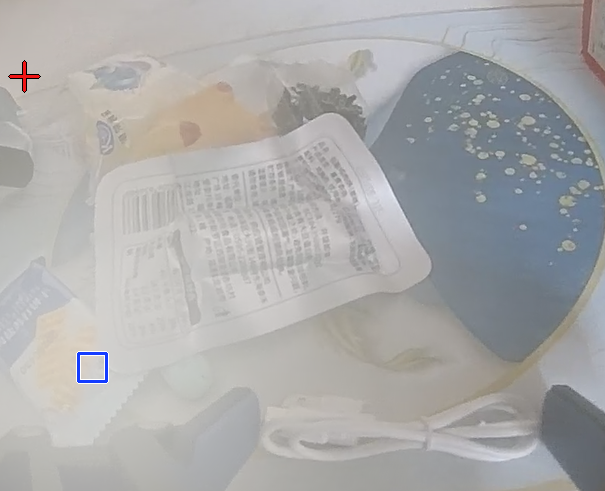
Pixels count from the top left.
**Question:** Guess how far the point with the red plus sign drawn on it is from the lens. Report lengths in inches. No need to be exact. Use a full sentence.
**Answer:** The distance from the camera to the point with the red plus sign drawn on it is 16 inches.

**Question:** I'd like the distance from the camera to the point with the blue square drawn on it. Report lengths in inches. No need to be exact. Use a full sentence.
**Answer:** The point with the blue square drawn on it sits 7 inches from the camera.

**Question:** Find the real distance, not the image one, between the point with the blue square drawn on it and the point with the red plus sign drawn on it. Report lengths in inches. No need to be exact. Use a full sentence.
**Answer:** Measured in 3D, the distance from the point with the blue square drawn on it to the point with the red plus sign drawn on it is 13 inches.

